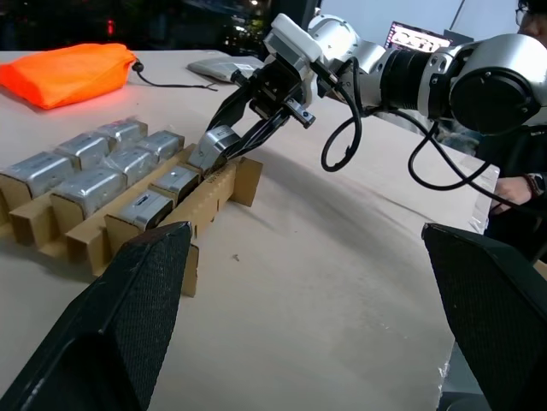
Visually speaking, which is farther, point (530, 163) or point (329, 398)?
point (530, 163)

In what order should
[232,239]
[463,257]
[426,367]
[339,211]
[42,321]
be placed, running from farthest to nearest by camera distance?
[339,211] > [232,239] > [426,367] > [42,321] > [463,257]

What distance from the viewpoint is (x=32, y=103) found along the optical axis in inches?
16.99

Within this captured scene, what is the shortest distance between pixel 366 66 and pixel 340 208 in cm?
15.5

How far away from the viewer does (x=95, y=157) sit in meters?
0.293

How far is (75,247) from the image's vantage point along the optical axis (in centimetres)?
22.9

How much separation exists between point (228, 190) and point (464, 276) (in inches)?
10.68

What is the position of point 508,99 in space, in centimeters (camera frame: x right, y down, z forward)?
(18.3, -8.4, 26.1)

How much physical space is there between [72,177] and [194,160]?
0.328ft

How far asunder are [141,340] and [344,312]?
0.223m

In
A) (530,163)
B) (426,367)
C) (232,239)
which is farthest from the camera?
(530,163)

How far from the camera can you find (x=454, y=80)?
291 mm

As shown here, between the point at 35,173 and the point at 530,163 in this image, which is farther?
the point at 530,163

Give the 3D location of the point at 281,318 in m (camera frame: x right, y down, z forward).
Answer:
(0.006, 0.081, 0.247)

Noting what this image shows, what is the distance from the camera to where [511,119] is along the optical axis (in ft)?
0.883

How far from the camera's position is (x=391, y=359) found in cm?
24.0

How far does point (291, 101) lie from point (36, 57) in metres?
0.375

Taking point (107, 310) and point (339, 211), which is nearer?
point (107, 310)

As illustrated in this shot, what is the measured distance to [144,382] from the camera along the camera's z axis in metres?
0.068

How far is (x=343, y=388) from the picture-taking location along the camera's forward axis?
0.213 metres

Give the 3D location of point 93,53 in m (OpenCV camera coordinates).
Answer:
(-0.261, -0.223, 0.484)

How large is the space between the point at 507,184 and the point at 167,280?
1017mm

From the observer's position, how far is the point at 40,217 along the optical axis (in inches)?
9.06
